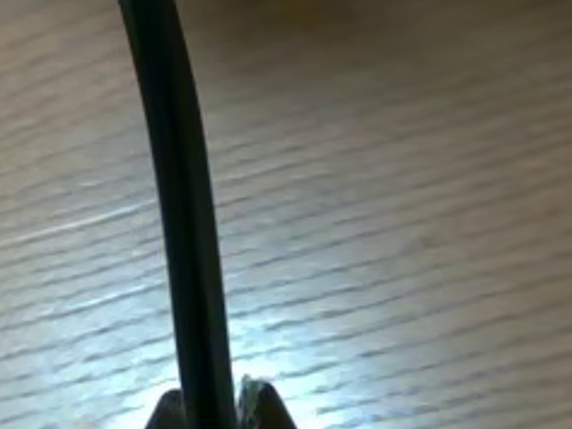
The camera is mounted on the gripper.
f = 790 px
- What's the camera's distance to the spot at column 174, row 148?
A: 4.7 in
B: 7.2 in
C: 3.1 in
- C: 3.1 in
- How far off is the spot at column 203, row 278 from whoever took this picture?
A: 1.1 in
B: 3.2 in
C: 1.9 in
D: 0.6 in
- B: 3.2 in
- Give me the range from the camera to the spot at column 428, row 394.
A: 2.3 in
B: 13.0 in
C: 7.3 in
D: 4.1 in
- C: 7.3 in
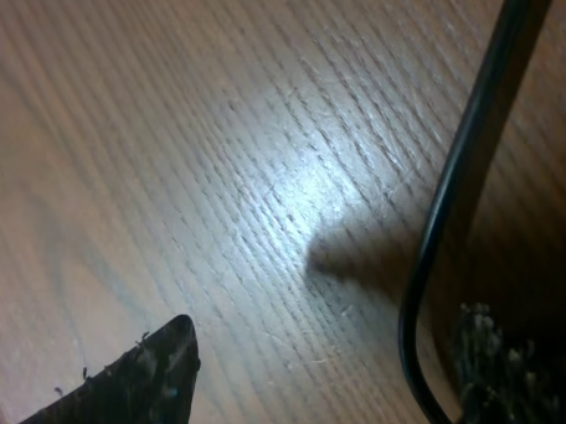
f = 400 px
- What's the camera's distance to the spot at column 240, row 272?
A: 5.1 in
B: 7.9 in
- A: 5.1 in
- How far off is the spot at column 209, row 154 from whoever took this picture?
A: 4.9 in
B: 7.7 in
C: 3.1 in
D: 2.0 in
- A: 4.9 in
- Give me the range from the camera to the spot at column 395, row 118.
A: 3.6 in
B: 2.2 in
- A: 3.6 in
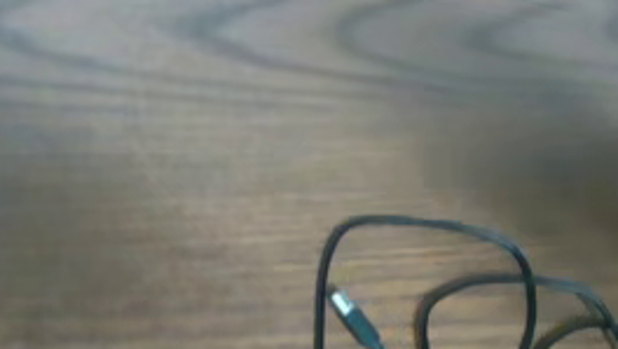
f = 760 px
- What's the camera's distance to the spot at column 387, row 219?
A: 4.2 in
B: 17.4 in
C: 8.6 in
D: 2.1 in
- B: 17.4 in
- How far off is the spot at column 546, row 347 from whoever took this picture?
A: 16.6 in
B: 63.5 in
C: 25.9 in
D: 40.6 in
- A: 16.6 in
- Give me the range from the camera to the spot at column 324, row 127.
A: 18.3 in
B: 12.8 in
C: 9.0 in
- A: 18.3 in
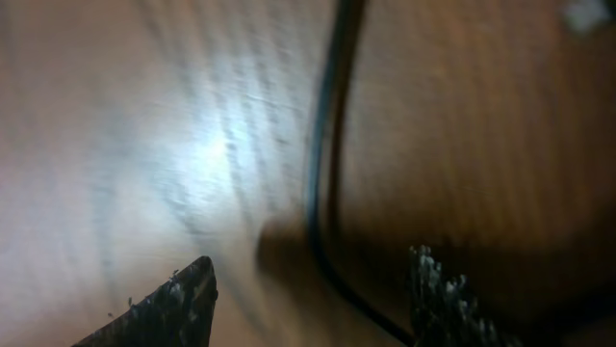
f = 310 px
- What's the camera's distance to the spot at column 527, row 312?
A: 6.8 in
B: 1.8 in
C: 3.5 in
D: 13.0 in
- C: 3.5 in
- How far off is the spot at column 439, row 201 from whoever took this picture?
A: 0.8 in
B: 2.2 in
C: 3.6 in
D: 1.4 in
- C: 3.6 in
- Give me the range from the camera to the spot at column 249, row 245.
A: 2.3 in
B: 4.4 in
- B: 4.4 in
